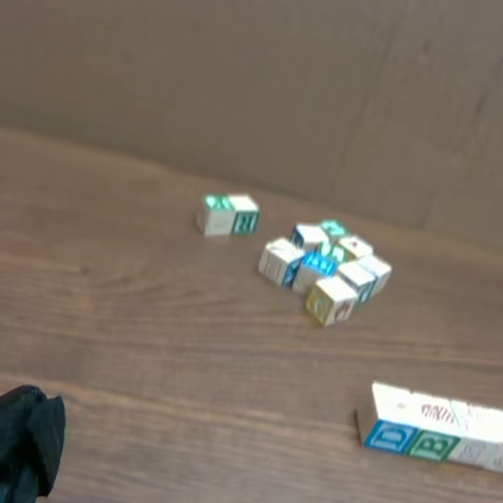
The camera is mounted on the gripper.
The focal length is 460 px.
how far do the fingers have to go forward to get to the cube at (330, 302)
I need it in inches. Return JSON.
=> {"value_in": 10.4}
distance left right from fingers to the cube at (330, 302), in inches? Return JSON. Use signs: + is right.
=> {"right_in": 2.0}
